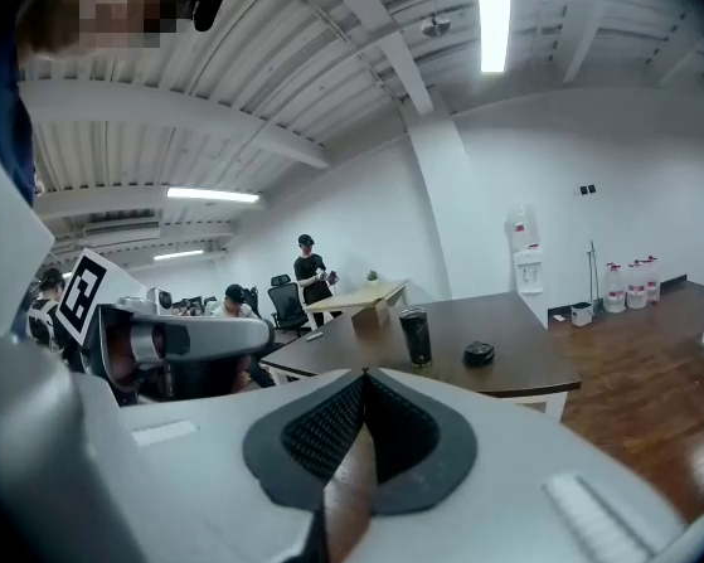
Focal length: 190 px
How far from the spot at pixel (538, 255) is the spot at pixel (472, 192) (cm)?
Best guess: 89.4 centimeters.
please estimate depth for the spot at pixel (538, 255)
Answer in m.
That's 1.250 meters.
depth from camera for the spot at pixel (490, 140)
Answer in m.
About 1.442 meters.
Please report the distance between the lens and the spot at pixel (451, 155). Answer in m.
Close to 1.576 meters.
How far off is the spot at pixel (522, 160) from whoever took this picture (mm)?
Estimated at 1324 millimeters.
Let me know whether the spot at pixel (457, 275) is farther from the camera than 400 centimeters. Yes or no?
no
